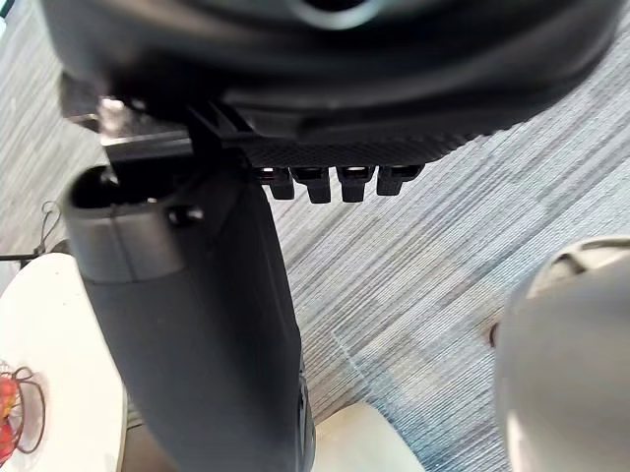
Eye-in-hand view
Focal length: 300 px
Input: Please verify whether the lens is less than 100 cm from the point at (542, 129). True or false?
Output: True.
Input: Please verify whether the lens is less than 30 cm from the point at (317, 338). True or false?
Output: False.
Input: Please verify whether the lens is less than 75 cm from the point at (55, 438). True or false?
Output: True.
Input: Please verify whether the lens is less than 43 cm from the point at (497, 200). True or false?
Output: False.
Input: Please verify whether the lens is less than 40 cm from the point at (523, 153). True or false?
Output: False.
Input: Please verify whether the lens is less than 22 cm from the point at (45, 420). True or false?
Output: False.
